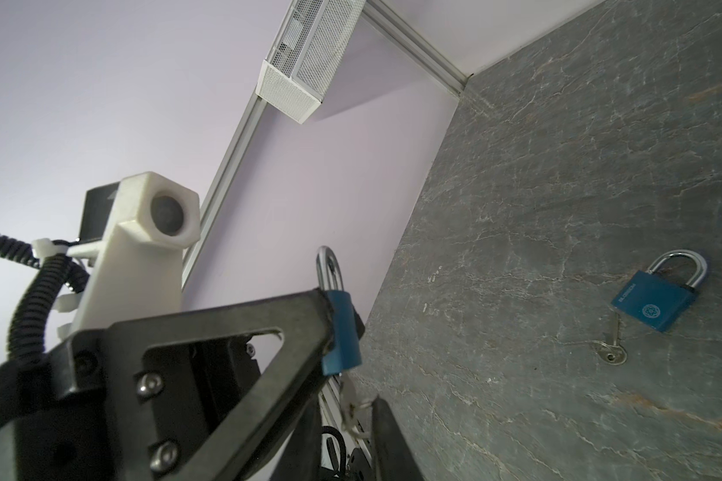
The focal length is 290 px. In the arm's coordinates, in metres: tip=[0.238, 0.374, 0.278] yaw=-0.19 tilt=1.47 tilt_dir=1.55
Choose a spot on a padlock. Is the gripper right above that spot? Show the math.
Padlock: at (650, 299)
Where the gripper would land: (342, 415)
Error right in the picture ≈ 0.062 m
Error up in the picture ≈ 0.116 m
Picture right, in the arm's axes = (cos(yaw), sin(yaw)) = (cos(-0.19), sin(-0.19)) = (0.982, -0.189)
Picture up, in the arm's axes = (-sin(yaw), cos(yaw)) = (0.189, 0.982)
Move = error right * picture right + error up * picture up = 0.062 * (0.982, -0.189) + 0.116 * (0.189, 0.982) = (0.083, 0.102) m
Target = tip + move = (0.238, 0.374) + (0.083, 0.102) = (0.321, 0.476) m
Distance to move = sqrt(0.083^2 + 0.102^2) = 0.132 m
Lined up (within 0.02 m)? 0.132 >= 0.02, so no
